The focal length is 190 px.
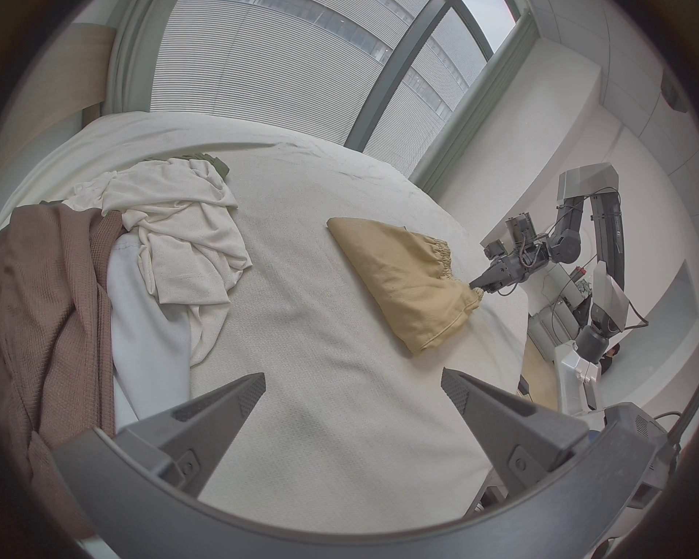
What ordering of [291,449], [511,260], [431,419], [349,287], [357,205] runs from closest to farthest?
[291,449]
[431,419]
[349,287]
[511,260]
[357,205]

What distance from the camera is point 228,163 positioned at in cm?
32.5

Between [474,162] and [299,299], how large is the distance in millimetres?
2208

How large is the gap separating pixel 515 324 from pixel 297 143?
1039 mm

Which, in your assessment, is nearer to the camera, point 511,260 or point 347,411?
point 347,411

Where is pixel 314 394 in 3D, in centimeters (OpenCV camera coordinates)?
(-3.0, 9.9, 14.5)

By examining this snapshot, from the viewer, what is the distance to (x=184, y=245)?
140mm

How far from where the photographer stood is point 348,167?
2.277 feet

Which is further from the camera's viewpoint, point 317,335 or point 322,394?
point 317,335

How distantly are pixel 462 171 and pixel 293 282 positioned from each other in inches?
85.81

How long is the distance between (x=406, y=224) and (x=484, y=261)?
1.514ft

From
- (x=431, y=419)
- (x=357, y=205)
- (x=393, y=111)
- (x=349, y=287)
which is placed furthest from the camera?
(x=393, y=111)

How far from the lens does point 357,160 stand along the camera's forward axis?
91.0 cm

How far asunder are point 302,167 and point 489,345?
62.5cm

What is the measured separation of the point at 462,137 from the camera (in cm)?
136.2

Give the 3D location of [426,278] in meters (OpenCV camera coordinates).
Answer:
(0.115, -0.002, 0.268)

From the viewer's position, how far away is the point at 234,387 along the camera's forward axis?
2.65 inches

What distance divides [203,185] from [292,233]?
0.14m

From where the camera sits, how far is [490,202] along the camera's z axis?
4.931 ft

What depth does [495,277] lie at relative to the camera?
0.957 feet

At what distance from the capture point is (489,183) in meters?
1.46

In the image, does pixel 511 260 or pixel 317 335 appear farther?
pixel 511 260

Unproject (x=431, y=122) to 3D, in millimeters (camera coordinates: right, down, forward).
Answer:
(722, -1386, 1287)
